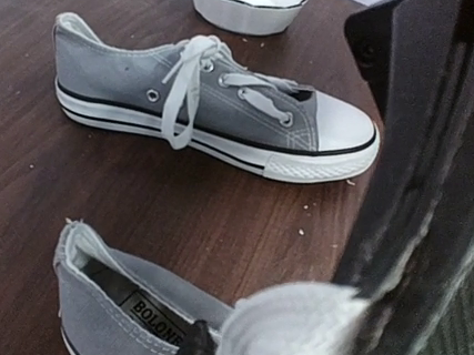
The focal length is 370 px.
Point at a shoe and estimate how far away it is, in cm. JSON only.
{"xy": [282, 131], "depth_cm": 24.5}
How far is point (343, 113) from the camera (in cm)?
26.6
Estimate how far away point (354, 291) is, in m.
0.036
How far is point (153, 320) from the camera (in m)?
0.142
